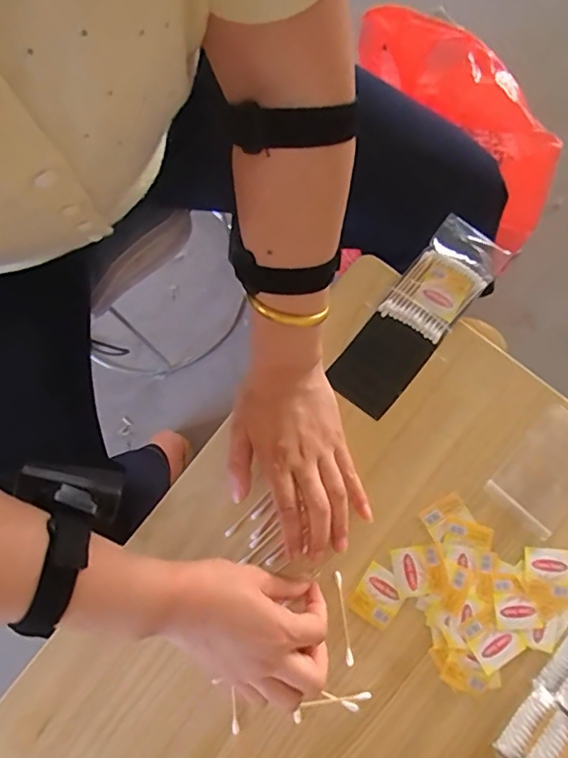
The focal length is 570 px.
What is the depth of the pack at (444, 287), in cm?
51.1
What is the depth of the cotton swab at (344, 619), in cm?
46.6
